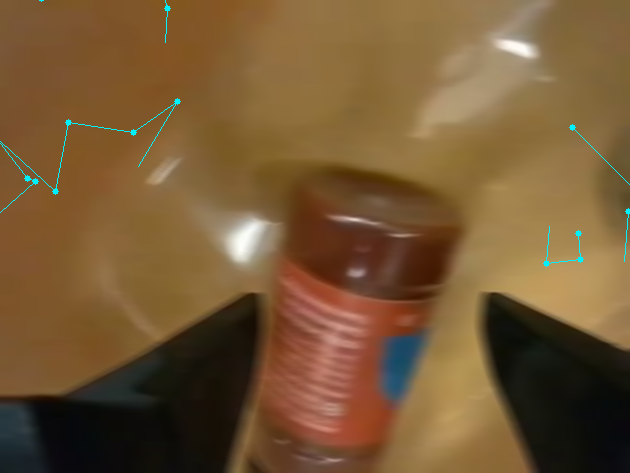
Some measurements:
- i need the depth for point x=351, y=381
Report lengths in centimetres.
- Approx. 9.8 cm
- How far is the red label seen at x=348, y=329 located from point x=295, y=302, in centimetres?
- Approx. 1.4 cm
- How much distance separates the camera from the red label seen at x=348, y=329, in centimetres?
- Approx. 9.4 cm
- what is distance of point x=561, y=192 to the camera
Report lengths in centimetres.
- Approx. 12.8 cm
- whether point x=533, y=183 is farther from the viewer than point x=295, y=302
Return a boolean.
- True
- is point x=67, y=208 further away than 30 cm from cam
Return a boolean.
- False
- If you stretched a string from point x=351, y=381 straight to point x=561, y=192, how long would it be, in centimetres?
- Approx. 8.8 cm
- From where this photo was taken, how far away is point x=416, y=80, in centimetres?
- Approx. 11.7 cm
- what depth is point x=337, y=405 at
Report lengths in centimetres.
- Approx. 10.0 cm
